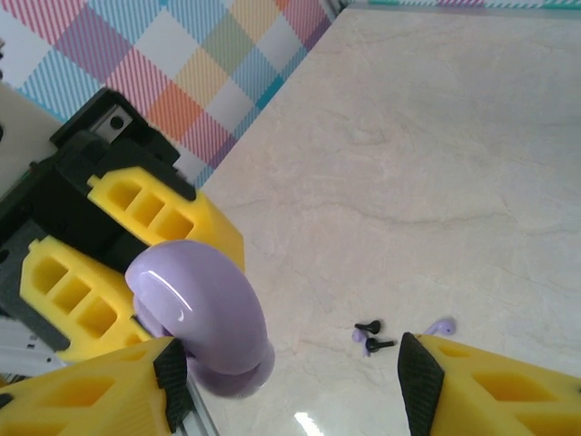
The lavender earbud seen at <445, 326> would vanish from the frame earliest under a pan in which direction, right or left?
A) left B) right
A
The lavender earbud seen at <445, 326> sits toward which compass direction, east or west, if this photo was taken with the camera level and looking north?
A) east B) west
A
